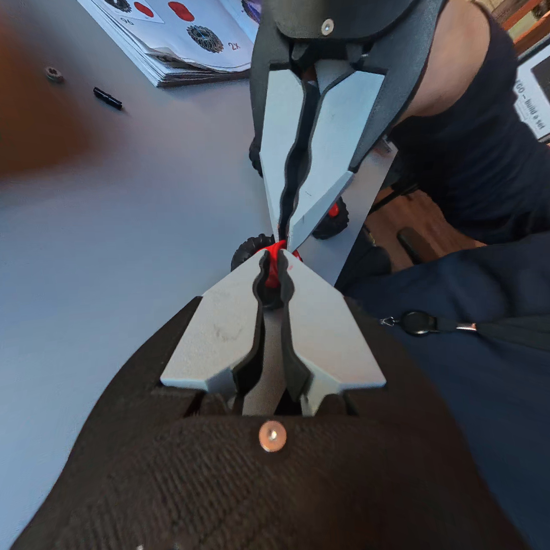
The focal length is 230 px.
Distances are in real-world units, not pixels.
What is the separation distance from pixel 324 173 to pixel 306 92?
43mm

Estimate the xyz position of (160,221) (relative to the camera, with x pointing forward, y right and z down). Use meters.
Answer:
(0.154, -0.076, -0.036)

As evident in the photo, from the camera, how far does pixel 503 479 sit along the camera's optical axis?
17.0 centimetres

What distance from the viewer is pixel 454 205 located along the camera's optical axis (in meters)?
0.290

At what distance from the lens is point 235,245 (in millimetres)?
182

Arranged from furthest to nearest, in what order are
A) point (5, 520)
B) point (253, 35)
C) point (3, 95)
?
point (253, 35), point (3, 95), point (5, 520)

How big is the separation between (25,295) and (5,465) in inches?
2.58

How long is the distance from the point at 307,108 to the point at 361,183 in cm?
26.5

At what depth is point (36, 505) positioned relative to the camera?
86 mm

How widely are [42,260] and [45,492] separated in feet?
0.318

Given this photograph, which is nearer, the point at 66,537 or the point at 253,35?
the point at 66,537

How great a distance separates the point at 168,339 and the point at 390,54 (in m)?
0.148

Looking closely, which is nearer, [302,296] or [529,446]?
[302,296]

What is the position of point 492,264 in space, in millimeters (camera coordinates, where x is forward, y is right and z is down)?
(261, 246, -12)

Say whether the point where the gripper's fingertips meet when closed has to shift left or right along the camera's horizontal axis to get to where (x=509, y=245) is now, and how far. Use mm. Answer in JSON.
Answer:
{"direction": "right", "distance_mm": 272}

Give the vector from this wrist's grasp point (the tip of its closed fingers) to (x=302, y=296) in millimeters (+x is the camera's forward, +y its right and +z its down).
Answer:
(-57, 11, 24)

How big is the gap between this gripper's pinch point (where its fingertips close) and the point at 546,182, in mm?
327

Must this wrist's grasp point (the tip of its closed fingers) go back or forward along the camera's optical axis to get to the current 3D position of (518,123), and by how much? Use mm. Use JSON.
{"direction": "forward", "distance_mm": 61}

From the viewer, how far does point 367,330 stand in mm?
80

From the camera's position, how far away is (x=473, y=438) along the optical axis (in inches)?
7.35

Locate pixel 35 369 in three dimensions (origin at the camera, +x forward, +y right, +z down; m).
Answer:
(0.098, -0.102, 0.040)

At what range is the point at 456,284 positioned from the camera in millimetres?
265

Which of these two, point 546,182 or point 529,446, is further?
point 546,182

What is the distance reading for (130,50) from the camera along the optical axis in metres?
0.188

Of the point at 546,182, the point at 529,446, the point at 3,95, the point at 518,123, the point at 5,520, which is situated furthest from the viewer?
the point at 546,182

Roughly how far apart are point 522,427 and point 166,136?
35.5 centimetres

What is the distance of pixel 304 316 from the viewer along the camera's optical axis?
0.086 meters
